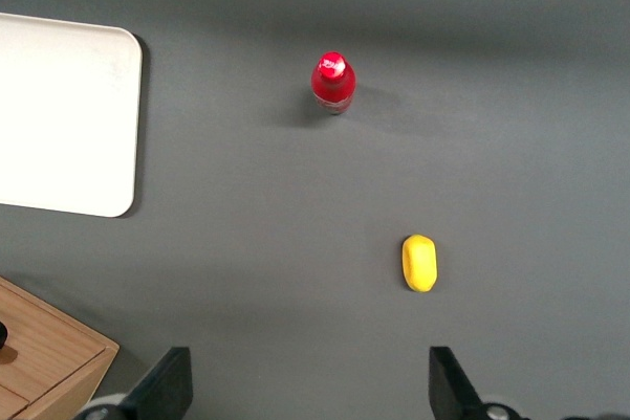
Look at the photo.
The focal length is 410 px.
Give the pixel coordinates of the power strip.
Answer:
not in this picture
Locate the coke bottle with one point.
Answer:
column 332, row 83
